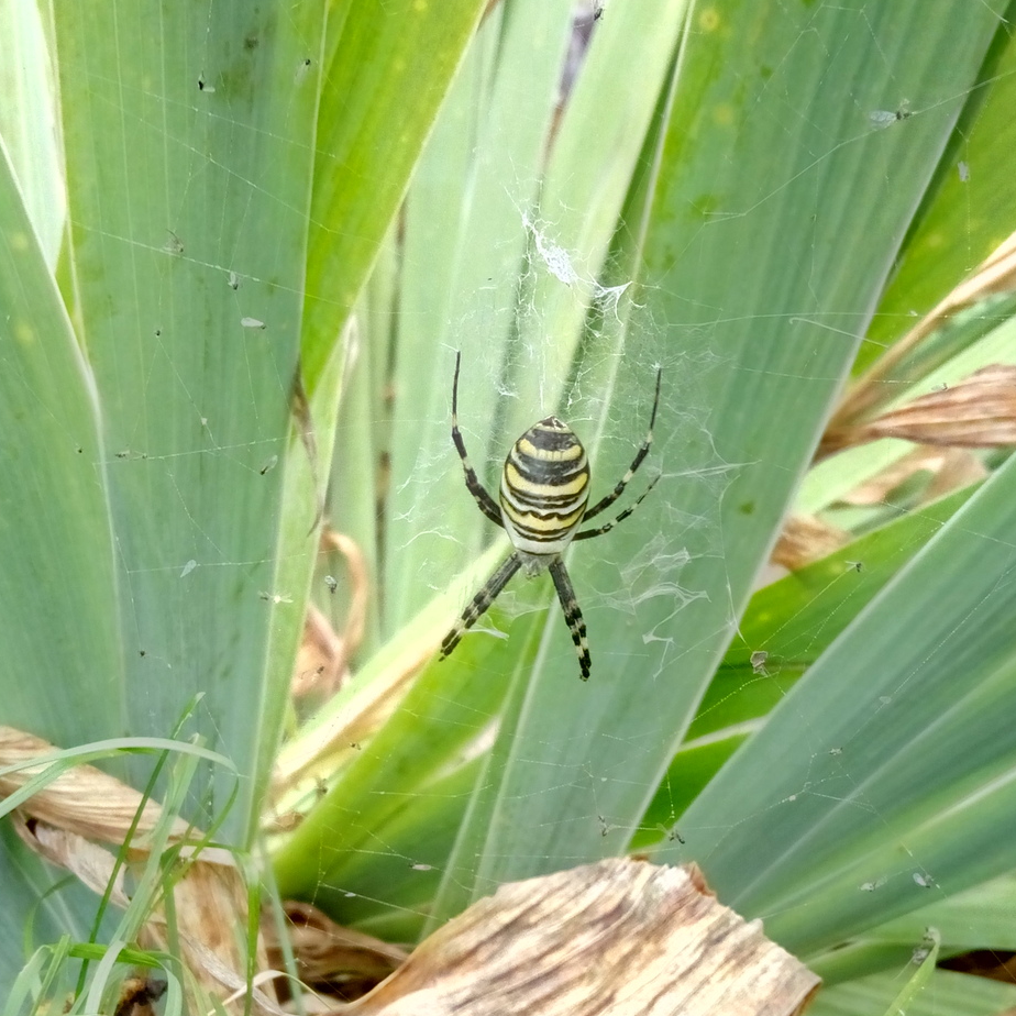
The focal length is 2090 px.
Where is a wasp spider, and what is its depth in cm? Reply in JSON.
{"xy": [543, 512], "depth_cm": 22.3}
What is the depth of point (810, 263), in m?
0.164
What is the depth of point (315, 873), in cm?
21.3
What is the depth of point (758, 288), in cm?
16.5
